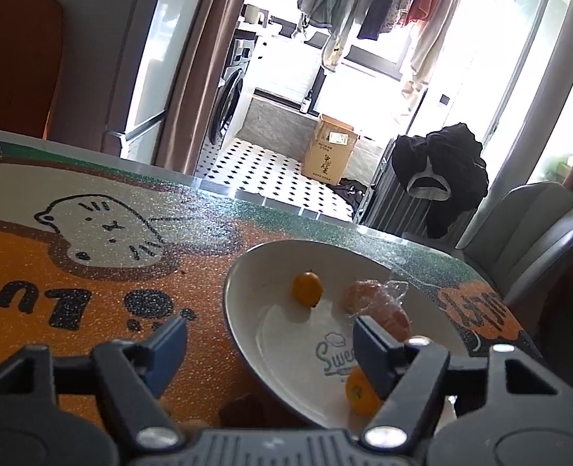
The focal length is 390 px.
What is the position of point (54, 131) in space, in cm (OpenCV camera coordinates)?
(-58.7, -25.9, 84.4)

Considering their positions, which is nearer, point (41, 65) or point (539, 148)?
point (41, 65)

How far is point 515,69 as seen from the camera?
158.1 centimetres

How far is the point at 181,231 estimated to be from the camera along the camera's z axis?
35.9 cm

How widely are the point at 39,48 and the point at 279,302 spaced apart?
31.32 inches

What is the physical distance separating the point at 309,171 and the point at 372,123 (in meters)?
0.64

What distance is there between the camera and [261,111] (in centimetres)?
284.9

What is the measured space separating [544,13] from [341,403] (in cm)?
206.9

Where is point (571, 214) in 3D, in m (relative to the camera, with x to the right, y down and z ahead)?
(0.982, -0.060, 1.078)

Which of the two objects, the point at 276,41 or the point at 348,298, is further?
the point at 276,41

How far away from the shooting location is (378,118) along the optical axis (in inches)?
111.91

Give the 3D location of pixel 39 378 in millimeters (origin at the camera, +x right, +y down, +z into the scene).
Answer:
(-56, 33, 71)

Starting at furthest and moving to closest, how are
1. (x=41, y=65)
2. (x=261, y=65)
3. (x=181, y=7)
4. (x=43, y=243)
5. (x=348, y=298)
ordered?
(x=261, y=65) > (x=181, y=7) > (x=41, y=65) > (x=348, y=298) > (x=43, y=243)

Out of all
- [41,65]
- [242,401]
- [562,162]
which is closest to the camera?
[242,401]

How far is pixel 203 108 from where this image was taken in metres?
1.28

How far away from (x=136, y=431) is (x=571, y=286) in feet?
6.29

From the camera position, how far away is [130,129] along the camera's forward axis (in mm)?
898

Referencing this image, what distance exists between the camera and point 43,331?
20.6 centimetres

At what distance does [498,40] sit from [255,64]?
1524 mm

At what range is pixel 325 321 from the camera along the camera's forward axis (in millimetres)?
313

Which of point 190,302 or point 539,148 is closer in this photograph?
point 190,302

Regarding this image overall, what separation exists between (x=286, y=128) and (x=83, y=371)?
9.611ft

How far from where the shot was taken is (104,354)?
0.09 m
